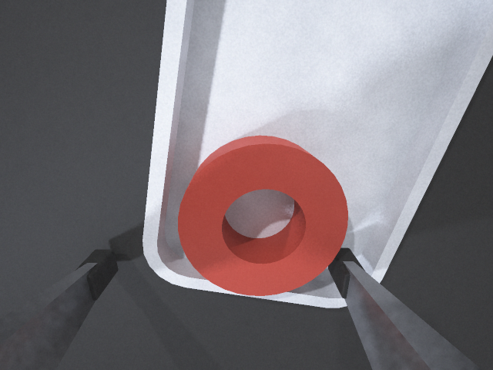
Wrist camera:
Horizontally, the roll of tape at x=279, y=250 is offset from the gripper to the right.
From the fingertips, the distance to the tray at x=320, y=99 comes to 0.08 metres.
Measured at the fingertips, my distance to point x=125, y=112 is 0.08 metres.
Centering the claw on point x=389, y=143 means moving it 0.07 metres right and 0.05 metres up.
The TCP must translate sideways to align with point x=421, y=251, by 0.10 metres right.
